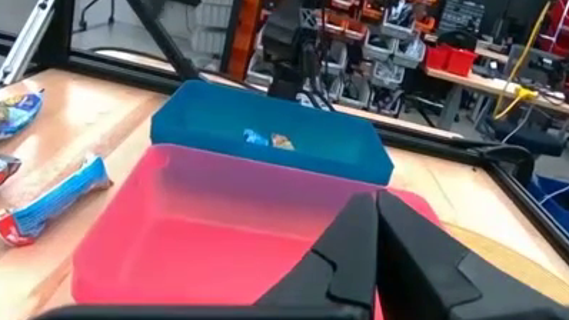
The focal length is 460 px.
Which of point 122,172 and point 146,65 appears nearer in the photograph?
point 122,172

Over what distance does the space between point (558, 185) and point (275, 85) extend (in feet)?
8.057

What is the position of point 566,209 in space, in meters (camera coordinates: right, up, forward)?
(1.548, -0.273, 2.421)

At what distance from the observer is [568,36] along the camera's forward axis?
3.289m

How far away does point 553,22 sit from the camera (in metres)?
3.317

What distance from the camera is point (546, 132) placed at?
9.640ft

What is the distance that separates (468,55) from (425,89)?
56.2 centimetres

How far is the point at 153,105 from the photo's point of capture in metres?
0.657

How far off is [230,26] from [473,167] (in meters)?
1.976

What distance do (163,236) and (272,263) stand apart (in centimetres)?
9.1

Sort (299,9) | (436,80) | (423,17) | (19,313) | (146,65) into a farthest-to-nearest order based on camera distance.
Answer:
1. (436,80)
2. (423,17)
3. (146,65)
4. (299,9)
5. (19,313)

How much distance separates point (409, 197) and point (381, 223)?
0.348 metres

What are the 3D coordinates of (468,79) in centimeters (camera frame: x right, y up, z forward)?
(88.2, 38.7, 213.4)

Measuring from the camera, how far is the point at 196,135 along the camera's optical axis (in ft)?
1.466

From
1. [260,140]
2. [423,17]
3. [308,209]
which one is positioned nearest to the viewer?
[308,209]

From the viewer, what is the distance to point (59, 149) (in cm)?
48.6

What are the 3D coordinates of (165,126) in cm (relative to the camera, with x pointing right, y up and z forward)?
(-11.2, 3.3, 44.9)

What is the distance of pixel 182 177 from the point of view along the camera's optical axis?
40.8cm

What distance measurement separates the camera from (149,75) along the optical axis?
728 mm

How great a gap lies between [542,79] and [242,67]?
5.681ft

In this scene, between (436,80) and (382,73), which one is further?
(436,80)

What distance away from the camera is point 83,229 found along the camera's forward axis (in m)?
0.380

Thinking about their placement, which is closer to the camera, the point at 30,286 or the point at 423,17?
the point at 30,286
